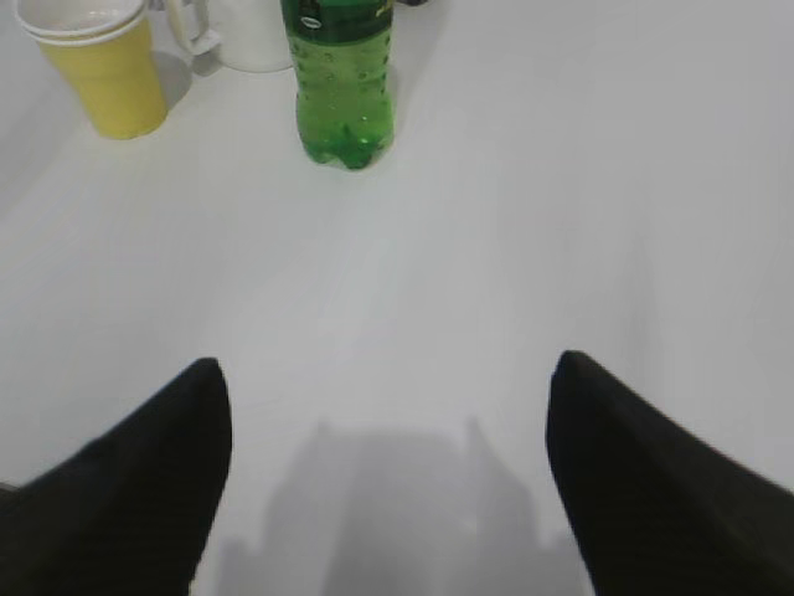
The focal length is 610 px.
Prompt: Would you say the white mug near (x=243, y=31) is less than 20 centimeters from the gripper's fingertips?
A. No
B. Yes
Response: A

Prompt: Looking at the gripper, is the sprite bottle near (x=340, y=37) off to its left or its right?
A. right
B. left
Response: B

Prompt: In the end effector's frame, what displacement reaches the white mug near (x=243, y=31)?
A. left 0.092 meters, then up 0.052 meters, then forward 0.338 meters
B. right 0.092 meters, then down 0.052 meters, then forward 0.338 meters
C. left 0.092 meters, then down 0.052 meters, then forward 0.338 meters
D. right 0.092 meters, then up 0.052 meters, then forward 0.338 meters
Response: A

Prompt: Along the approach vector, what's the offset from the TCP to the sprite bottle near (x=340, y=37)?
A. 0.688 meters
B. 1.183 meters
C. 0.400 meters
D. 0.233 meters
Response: D

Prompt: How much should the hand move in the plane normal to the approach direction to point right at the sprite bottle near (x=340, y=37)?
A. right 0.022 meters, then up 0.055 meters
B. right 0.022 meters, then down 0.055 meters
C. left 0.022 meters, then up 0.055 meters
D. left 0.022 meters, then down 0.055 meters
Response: C

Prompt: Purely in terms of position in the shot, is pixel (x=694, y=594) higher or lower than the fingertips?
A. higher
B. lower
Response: B

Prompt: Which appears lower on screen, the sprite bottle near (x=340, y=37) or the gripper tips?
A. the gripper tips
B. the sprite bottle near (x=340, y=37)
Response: A

